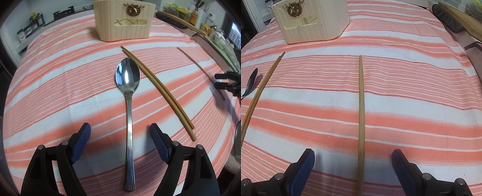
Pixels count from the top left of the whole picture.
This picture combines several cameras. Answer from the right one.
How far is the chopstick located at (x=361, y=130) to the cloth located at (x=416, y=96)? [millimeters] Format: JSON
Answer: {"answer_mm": 88}
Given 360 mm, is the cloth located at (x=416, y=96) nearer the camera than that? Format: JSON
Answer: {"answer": true}
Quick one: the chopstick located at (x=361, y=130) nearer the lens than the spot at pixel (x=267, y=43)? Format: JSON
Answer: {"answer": true}
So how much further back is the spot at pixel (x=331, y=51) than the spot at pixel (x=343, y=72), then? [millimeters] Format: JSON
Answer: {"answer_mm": 36}
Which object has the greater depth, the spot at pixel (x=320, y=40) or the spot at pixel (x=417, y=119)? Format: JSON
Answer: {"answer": "spot at pixel (x=320, y=40)"}
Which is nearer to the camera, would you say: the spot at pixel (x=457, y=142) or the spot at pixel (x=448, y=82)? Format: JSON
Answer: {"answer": "spot at pixel (x=457, y=142)"}
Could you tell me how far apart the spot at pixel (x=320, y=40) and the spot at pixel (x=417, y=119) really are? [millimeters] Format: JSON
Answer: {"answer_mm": 260}
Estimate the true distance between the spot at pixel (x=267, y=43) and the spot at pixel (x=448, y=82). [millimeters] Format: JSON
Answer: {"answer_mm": 507}
